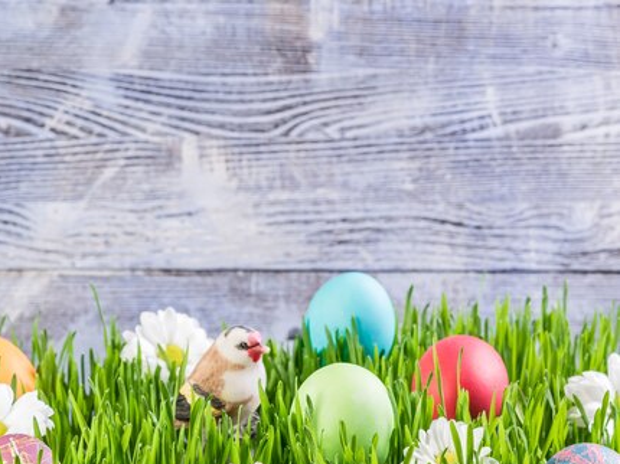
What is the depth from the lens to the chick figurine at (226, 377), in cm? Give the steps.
Edges: (241, 326), (241, 429)
Actual size across the view ~ 4.9 cm
Size in the image = 429 - 326 = 103 px
Focal length ~ 2200 px
Depth = focal length * actual size / size in the image = 2200 * 4.9 / 103 = 104.7 cm
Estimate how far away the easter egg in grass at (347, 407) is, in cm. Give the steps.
Edges: (333, 363), (333, 460)
Actual size across the view ~ 4.4 cm
Size in the image = 460 - 363 = 97 px
Depth = focal length * actual size / size in the image = 2200 * 4.4 / 97 = 99.8 cm
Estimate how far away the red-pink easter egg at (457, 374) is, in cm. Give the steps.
Edges: (412, 377), (509, 377)
Actual size across the view ~ 4.8 cm
Size in the image = 509 - 412 = 97 px
Depth = focal length * actual size / size in the image = 2200 * 4.8 / 97 = 108.9 cm
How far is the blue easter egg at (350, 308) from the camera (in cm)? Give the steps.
Edges: (303, 317), (396, 317)
Actual size across the view ~ 4.8 cm
Size in the image = 396 - 303 = 93 px
Depth = focal length * actual size / size in the image = 2200 * 4.8 / 93 = 113.5 cm
